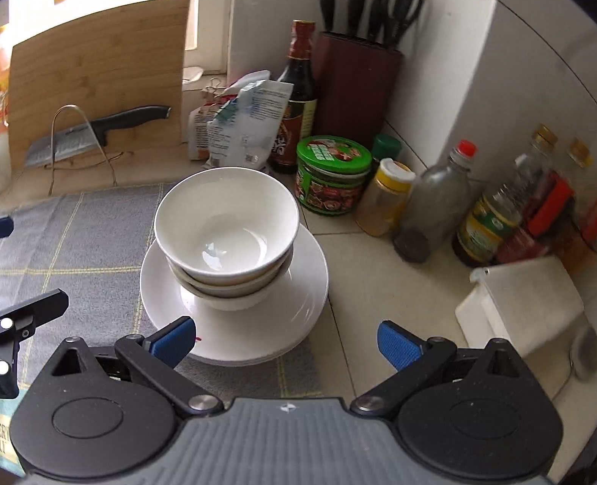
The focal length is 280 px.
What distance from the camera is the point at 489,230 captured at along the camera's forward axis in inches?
12.80

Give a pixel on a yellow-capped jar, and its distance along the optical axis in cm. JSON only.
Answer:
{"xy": [388, 198], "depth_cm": 34.3}

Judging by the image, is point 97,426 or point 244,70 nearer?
point 97,426

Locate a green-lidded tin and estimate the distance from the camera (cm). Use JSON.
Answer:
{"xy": [333, 174], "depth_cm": 34.3}

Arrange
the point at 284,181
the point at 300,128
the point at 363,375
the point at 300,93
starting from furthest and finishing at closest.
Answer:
the point at 284,181 > the point at 300,128 > the point at 300,93 > the point at 363,375

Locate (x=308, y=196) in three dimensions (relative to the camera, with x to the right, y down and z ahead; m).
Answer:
(0.014, -0.063, 0.382)

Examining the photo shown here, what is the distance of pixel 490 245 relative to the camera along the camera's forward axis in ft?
1.10

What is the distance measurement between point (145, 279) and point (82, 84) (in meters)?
0.35

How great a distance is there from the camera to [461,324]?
0.30m

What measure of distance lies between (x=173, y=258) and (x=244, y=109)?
0.897 feet

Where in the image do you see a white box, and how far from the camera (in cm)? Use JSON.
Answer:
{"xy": [525, 299], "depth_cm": 24.9}

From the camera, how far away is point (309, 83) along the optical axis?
1.142 ft

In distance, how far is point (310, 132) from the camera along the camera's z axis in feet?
1.34

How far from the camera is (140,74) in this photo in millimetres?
316

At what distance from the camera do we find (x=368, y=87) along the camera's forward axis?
0.36 metres

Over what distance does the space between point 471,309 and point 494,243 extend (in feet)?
0.39

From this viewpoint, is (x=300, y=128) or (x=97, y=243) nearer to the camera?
(x=97, y=243)

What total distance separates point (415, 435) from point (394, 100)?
45.1 centimetres

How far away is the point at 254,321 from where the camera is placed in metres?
0.25

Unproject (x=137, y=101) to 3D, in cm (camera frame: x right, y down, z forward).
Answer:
(-23.6, -21.4, 33.4)
